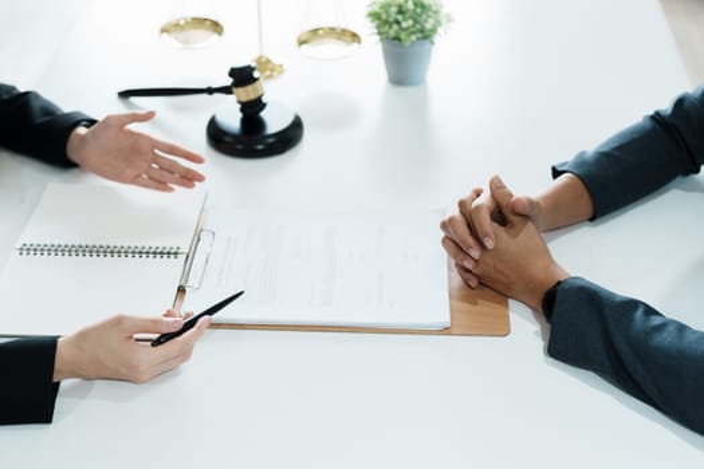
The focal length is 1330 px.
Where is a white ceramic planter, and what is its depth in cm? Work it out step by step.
Pixel: (406, 60)
Endpoints: (384, 58), (429, 63)
Span in pixels = √((429 − 384)² + (63 − 58)²) = 45 px
Real span ≈ 5.5 cm
Depth = focal length × real span / span in pixels = 1330 × 5.5 / 45 = 162.6 cm
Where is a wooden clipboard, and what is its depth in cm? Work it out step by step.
Pixel: (461, 314)
Endpoints: (177, 300), (507, 308)
Span in pixels = √((507 − 177)² + (308 − 300)²) = 330 px
Real span ≈ 32.3 cm
Depth = focal length × real span / span in pixels = 1330 × 32.3 / 330 = 130.2 cm
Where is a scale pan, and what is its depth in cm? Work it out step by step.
Pixel: (329, 43)
Endpoints: (298, 43), (361, 42)
Span in pixels = √((361 − 298)² + (43 − 42)²) = 63 px
Real span ≈ 7.7 cm
Depth = focal length × real span / span in pixels = 1330 × 7.7 / 63 = 162.6 cm
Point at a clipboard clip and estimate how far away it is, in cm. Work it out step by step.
Pixel: (197, 260)
Endpoints: (184, 288), (209, 229)
Span in pixels = √((209 − 184)² + (288 − 229)²) = 64 px
Real span ≈ 6.5 cm
Depth = focal length × real span / span in pixels = 1330 × 6.5 / 64 = 135.1 cm
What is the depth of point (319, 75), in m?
1.66
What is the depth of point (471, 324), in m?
1.29
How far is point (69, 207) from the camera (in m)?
1.42
